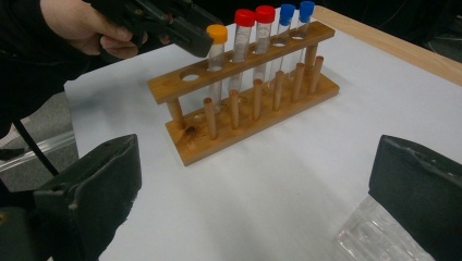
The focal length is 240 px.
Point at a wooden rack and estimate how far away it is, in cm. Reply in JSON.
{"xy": [204, 131], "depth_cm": 29.5}
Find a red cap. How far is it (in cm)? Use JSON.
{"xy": [244, 16], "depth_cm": 23.3}
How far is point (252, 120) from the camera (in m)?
0.30
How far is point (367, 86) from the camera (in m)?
0.35
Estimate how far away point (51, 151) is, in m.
1.16
